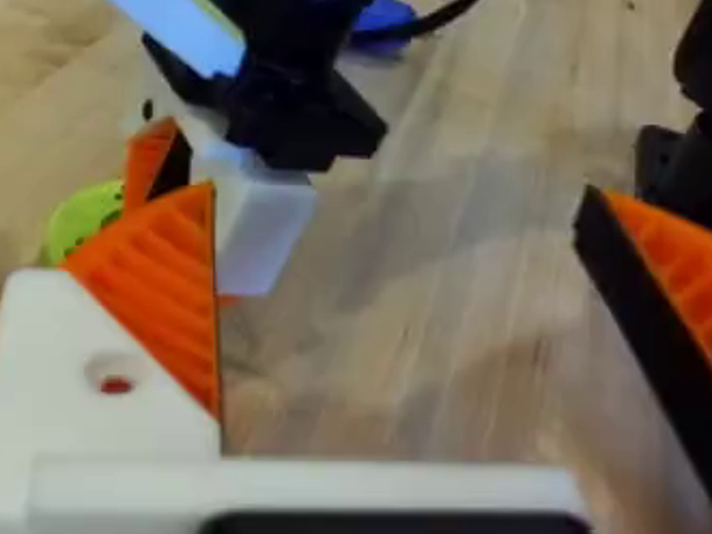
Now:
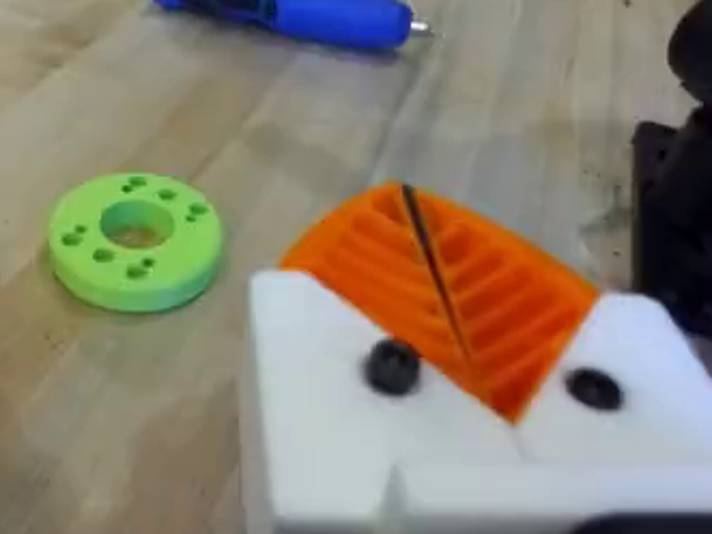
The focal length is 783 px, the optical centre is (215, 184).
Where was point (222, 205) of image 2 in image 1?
hidden
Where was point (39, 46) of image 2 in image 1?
[44, 44]
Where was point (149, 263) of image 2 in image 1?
hidden
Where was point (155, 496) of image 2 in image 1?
hidden
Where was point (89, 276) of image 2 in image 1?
hidden
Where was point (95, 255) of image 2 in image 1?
hidden
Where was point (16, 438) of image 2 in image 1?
hidden
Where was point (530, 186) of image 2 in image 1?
[532, 188]
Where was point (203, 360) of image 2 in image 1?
hidden
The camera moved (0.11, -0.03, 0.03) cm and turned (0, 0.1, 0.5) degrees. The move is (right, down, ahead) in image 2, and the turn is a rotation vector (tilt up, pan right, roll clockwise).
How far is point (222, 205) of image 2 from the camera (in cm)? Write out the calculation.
Same point in image 1: hidden, so can't triangulate
Depth ~ 44.8 cm
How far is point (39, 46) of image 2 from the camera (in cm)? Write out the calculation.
Same point in image 1: (44, 44)
Lens distortion: small
Without the rotation = (44, 44) rotated by (0, -0.1, -0.5) degrees = (41, 45)
Shift in x = 41 - 39 = 2 px, too small to triangulate
Depth ~ 56.8 cm
